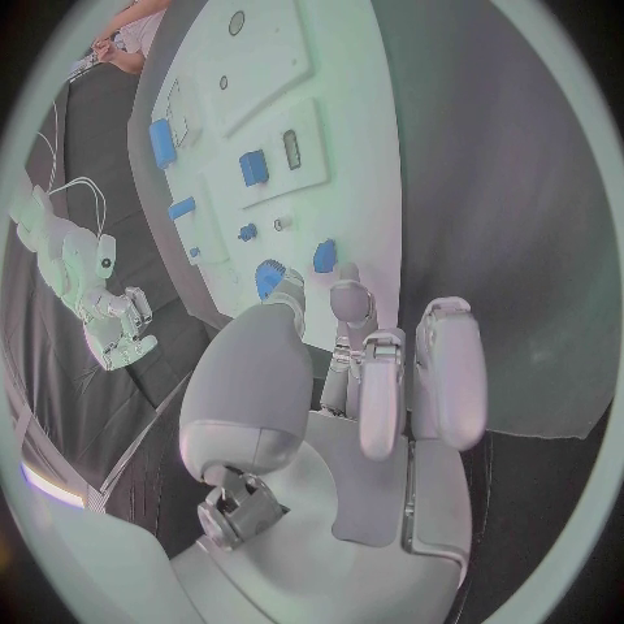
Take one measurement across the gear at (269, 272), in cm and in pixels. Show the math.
Actual span ≈ 4.0 cm
Edges: (257, 289), (277, 262)
Apparent span = √((277 − 257)² + (289 − 262)²) = 34 px
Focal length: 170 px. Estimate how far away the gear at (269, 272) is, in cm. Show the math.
Depth = focal length × actual span ÷ apparent span = 170 × 4.0 ÷ 34 = 20.0 cm
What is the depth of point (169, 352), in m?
0.991
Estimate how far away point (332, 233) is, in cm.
14.4
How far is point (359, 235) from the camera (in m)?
0.132
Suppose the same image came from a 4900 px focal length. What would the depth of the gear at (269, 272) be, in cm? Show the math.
Depth = focal length × actual span ÷ apparent span = 4900 × 4.0 ÷ 34 = 576.5 cm
